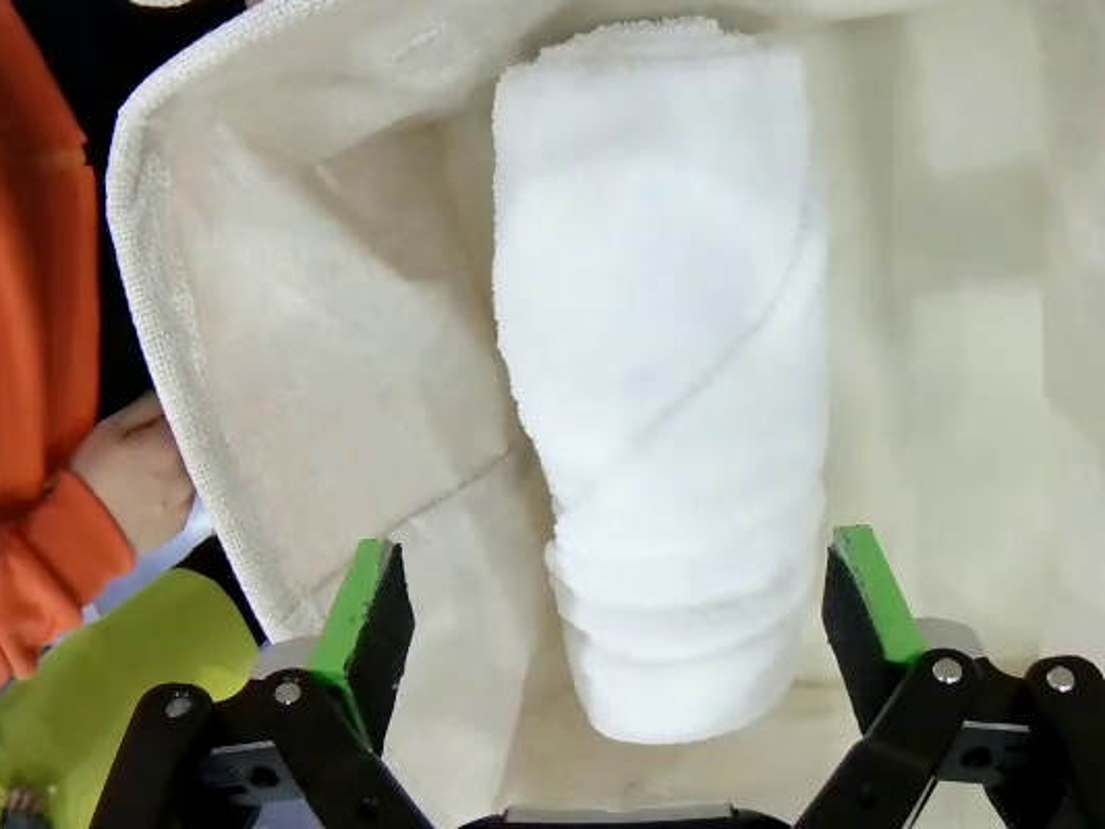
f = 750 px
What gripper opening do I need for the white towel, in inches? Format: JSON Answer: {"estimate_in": 3.0}
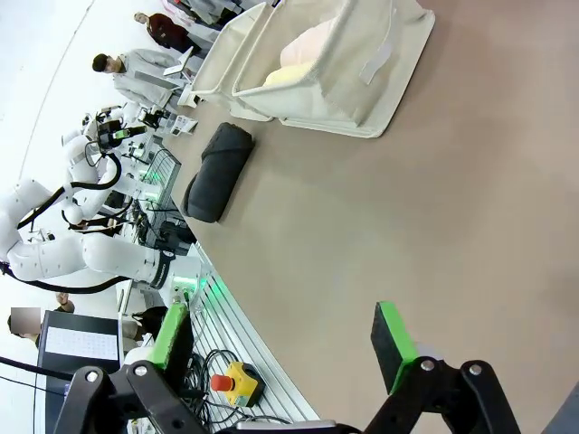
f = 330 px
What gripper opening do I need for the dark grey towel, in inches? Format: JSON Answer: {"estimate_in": 3.2}
